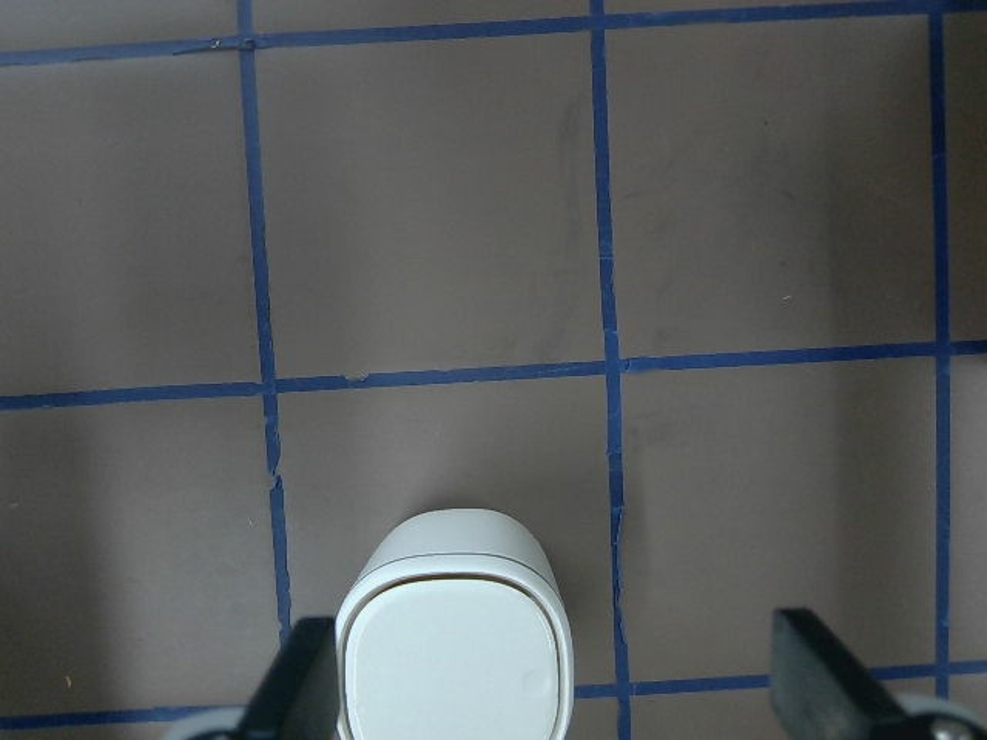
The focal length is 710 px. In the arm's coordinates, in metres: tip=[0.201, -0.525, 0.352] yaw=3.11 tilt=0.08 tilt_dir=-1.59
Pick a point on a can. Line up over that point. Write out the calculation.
Can: at (454, 648)
Where the gripper would land: (516, 445)
Offset right in the image ≈ -0.038 m
Offset up in the image ≈ -0.093 m
Image right, in the arm's axes = (cos(yaw), sin(yaw)) = (cos(3.11), sin(3.11)) = (-1.000, 0.032)
Image up, in the arm's axes = (-sin(yaw), cos(yaw)) = (-0.032, -1.000)
Move = offset right × image right + offset up × image up = -0.038 × (-1.000, 0.032) + (-0.093) × (-0.032, -1.000) = (0.041, 0.092) m
New position = tip + move = (0.201, -0.525) + (0.041, 0.092) = (0.242, -0.433) m
Length of the move = √(0.041² + 0.092²) = 0.101 m
Lined up before the move (within 0.02 m)? 0.101 ≥ 0.02, so no
